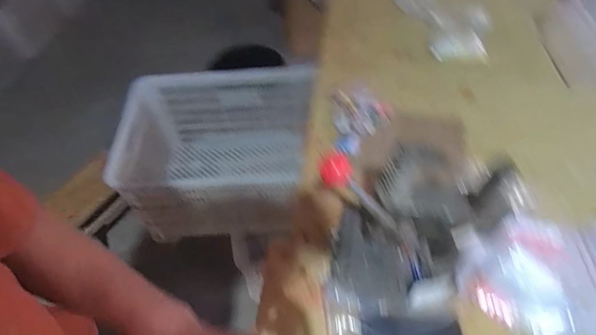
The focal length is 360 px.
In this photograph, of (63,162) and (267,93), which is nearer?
(267,93)

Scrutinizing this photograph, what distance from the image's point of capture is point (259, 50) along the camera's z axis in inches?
61.98

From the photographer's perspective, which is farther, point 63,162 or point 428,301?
point 63,162

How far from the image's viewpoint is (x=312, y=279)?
25.16 inches

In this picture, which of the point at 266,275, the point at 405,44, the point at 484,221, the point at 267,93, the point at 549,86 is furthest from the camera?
the point at 267,93

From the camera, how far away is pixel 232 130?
51.08 inches

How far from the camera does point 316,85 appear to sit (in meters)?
1.211

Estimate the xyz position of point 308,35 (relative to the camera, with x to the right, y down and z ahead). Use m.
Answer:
(0.066, -0.807, 2.201)

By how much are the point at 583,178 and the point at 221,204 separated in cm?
86.4

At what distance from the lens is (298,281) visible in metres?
0.638

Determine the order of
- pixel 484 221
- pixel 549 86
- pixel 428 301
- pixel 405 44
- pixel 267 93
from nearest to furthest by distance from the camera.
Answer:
pixel 484 221, pixel 428 301, pixel 549 86, pixel 405 44, pixel 267 93

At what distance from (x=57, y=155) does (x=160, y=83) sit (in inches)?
50.92

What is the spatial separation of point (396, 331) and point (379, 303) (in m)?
0.048

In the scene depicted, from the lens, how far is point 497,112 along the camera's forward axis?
32.99 inches

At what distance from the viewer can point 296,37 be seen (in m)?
2.236

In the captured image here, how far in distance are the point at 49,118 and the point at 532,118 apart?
7.403ft

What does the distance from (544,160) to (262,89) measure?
817 mm

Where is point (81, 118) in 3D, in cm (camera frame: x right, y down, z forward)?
(-129.1, -29.2, 214.6)

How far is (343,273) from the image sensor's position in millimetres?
639

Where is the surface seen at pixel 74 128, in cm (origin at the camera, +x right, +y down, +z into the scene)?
(-130.6, -23.0, 210.6)

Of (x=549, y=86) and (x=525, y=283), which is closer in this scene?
(x=525, y=283)

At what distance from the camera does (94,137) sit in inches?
85.84

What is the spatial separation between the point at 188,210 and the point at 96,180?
418 mm
